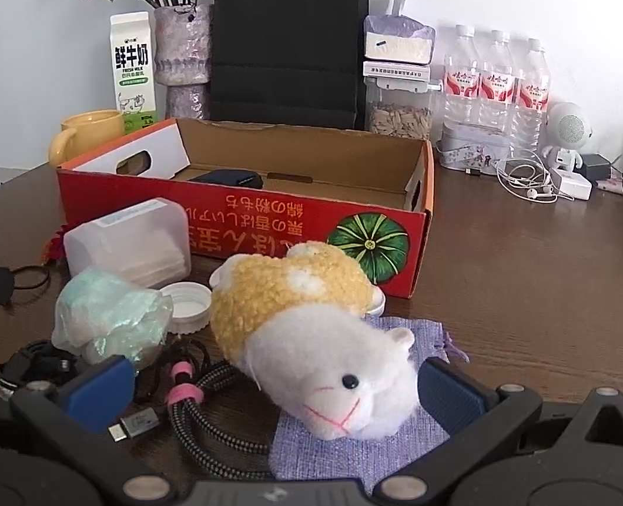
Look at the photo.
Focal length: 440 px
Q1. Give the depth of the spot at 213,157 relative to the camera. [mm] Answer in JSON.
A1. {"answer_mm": 549}

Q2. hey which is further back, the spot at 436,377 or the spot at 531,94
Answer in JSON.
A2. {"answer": "spot at 531,94"}

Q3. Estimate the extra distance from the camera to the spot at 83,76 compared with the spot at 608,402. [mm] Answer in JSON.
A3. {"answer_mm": 792}

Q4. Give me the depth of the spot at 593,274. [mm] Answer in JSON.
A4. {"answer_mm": 370}

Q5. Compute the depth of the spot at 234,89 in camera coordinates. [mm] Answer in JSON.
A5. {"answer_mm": 692}

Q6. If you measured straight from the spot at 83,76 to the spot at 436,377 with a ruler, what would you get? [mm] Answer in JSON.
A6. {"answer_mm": 1043}

